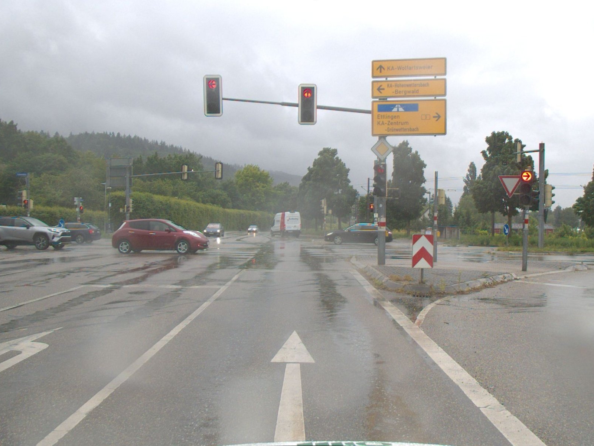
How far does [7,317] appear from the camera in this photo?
9298 millimetres

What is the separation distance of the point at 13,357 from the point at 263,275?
10123 mm

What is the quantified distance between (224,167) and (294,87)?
30361 millimetres

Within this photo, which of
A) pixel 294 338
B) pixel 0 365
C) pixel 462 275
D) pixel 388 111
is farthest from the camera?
pixel 388 111

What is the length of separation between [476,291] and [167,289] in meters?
7.03

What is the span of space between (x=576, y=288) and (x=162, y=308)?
1043 centimetres

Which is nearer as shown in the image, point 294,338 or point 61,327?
point 294,338

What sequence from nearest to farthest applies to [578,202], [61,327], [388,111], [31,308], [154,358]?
[154,358]
[61,327]
[31,308]
[388,111]
[578,202]

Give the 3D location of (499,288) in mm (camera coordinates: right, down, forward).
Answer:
(4992, 1529, 14636)

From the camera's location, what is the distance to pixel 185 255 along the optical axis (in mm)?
27426

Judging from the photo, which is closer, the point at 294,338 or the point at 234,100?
the point at 294,338

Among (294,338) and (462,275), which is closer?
(294,338)

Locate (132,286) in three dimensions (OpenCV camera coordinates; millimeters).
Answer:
(-3701, 1361, 13593)

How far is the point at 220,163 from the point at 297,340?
144ft

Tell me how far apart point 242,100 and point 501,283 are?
1085cm

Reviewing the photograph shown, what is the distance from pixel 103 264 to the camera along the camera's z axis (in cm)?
2024

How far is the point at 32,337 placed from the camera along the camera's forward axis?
778cm

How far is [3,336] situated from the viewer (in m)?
7.68

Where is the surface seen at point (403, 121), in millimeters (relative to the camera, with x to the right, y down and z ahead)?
(3754, -3381, 20939)

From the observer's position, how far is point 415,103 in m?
20.9

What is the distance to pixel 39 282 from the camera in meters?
14.6

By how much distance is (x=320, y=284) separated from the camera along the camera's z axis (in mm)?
14328

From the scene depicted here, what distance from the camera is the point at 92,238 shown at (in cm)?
4299
